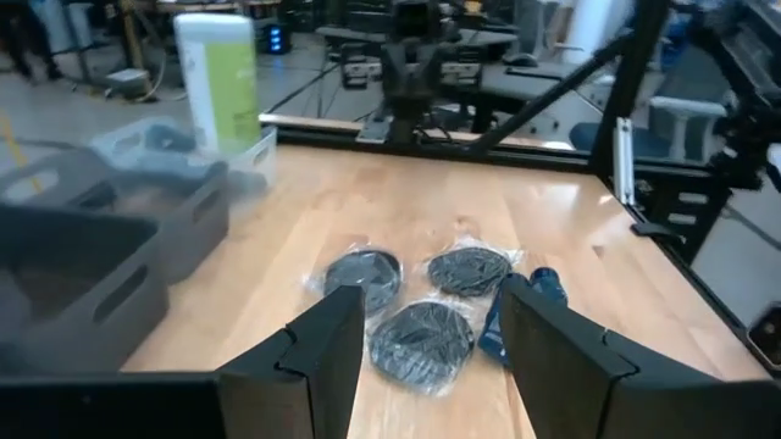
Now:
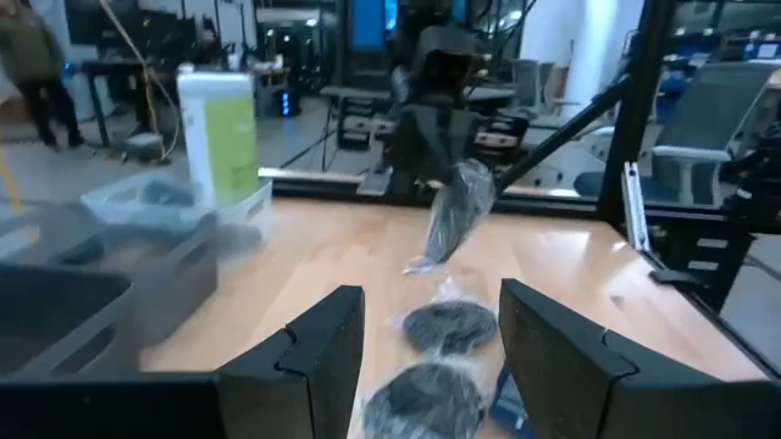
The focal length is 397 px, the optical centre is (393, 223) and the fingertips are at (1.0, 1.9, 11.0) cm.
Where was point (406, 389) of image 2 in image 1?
[407, 323]
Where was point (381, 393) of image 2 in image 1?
[384, 326]
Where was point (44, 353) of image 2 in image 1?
[93, 288]
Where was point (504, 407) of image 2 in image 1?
[491, 338]
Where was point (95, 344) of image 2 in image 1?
[131, 283]
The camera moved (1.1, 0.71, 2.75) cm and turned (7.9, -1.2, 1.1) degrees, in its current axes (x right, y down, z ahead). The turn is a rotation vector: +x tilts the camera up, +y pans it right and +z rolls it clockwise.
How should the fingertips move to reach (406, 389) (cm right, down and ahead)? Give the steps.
In image 1: (407, 323)
Lens distortion: small, but the point shifts too little to triangulate reliably
Depth ≈ 30.9 cm
Right of the camera = (x − centre x) × depth ÷ focal length = (406 − 393) × 30.9 ÷ 397 = 1.0 cm
Down from the camera = (y − centre y) × depth ÷ focal length = (389 − 223) × 30.9 ÷ 397 = 12.9 cm
Offset = (right, down, depth) − fingertips = (1.0, 12.9, 30.9) − (1.0, 1.9, 11.0) = (0.0, 11.0, 19.9) cm
Would the fingertips close on that exact spot? no
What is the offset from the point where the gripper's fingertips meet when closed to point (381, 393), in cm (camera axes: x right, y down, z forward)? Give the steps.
In image 1: (384, 326)
Lens distortion: small
With the camera's turn undone = (384, 326) rotated by (-7.9, 1.2, -1.1) degrees = (395, 387)
Shift in x = 395 − 381 = 14 px
Pixels from centre = 395 − 393 = 2 px
Depth = (focal length × move right − pixels from centre × move ahead) ÷ shift = (397 × 1.1 − 2 × 2.75) ÷ 14 = (436.7 − 5.5) ÷ 14 = 431.2 ÷ 14 = 30.8 cm
Right of the camera = (x − centre x) × depth ÷ focal length = (381 − 393) × 30.8 ÷ 397 = -0.9 cm
Down from the camera = (y − centre y) × depth ÷ focal length = (393 − 223) × 30.8 ÷ 397 = 13.2 cm
Offset = (right, down, depth) − fingertips = (-0.9, 13.2, 30.8) − (1.0, 1.9, 11.0) = (-1.9, 11.3, 19.8) cm
Would the fingertips close on that exact spot? no
